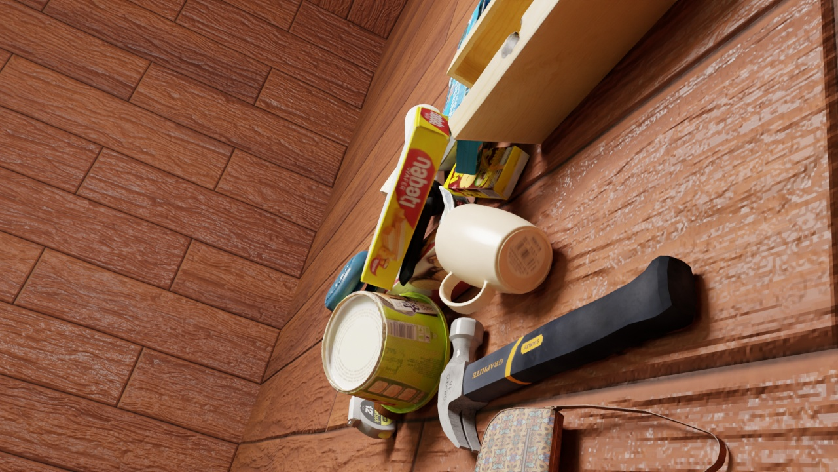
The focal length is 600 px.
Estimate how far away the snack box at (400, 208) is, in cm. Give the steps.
Edge pixels: (433, 107), (382, 289)
Physical span ≈ 22.1 cm
Apparent span = √((433 − 382)² + (289 − 107)²) = 189 px
Depth = focal length × physical span / apparent span = 600 × 22.1 / 189 = 70.2 cm
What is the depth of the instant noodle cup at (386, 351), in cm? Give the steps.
Edge pixels: (321, 351), (451, 351)
Physical span ≈ 15.4 cm
Apparent span = 451 − 321 = 130 px
Depth = focal length × physical span / apparent span = 600 × 15.4 / 130 = 71.1 cm
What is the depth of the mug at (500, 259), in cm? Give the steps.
Edge pixels: (436, 256), (552, 256)
Physical span ≈ 11.2 cm
Apparent span = 552 − 436 = 116 px
Depth = focal length × physical span / apparent span = 600 × 11.2 / 116 = 57.9 cm
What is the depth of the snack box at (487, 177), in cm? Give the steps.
Edge pixels: (449, 173), (521, 172)
Physical span ≈ 9.3 cm
Apparent span = √((521 − 449)² + (173 − 172)²) = 72 px
Depth = focal length × physical span / apparent span = 600 × 9.3 / 72 = 77.5 cm
